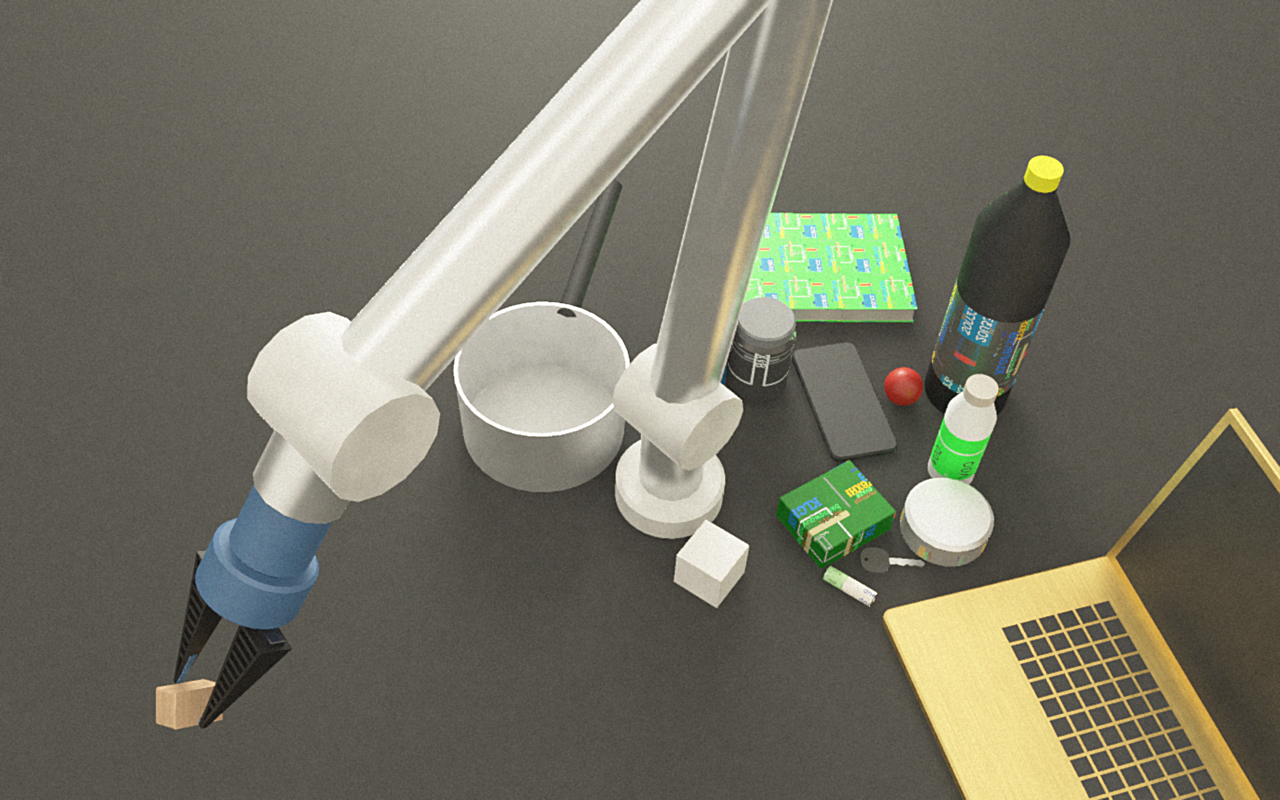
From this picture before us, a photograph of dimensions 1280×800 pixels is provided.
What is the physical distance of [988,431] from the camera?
1262 mm

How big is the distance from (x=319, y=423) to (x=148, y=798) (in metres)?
0.506

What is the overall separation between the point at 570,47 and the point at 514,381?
1.914 feet

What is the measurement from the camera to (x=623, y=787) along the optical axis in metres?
1.120

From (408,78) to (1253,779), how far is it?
4.091 feet

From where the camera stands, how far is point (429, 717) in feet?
3.782

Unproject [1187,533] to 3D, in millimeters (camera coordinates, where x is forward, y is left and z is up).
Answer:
(1169, -485, -118)

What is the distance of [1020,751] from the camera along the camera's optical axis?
3.743 ft

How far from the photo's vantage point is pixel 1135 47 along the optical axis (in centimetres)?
180.6

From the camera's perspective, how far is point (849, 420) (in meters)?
1.368

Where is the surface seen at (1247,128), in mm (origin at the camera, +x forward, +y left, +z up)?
(1706, -784, 351)

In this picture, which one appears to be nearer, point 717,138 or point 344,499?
point 344,499

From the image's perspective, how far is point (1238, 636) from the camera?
112.2cm

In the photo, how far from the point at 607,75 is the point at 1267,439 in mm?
917

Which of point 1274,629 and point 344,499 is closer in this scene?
point 344,499

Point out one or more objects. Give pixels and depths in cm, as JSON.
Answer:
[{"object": "book", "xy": [835, 268], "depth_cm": 148.7}, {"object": "ball", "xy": [903, 386], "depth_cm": 136.4}]

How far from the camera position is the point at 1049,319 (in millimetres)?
1480

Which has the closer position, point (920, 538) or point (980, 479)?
point (920, 538)
